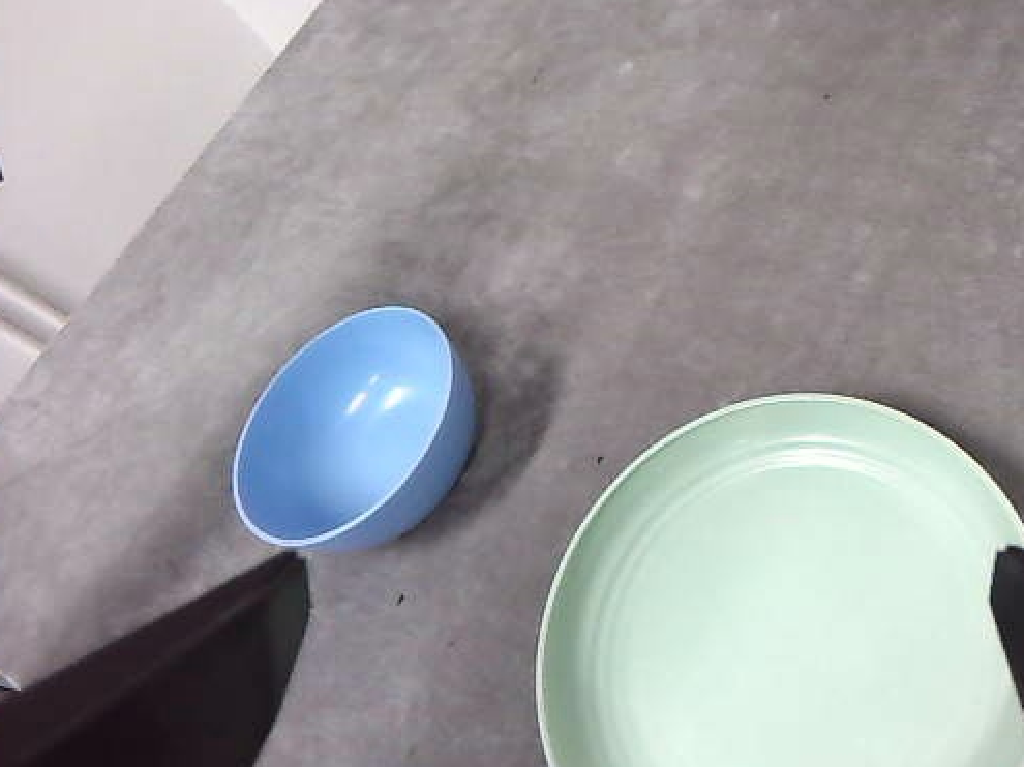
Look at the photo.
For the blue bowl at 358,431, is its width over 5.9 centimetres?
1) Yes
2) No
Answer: 1)
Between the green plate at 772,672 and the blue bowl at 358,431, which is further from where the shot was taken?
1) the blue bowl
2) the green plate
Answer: 1)
